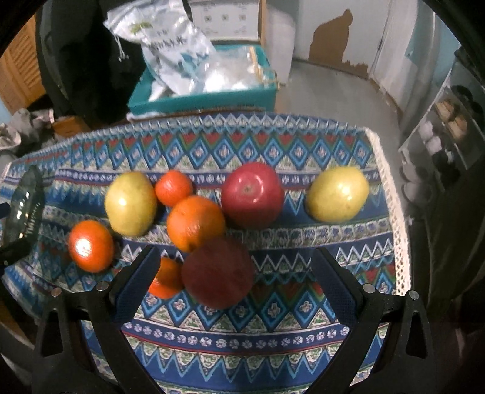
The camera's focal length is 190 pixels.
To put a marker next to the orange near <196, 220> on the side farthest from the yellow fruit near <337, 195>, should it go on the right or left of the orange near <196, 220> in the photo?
left

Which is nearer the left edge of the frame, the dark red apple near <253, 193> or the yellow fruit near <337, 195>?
the dark red apple

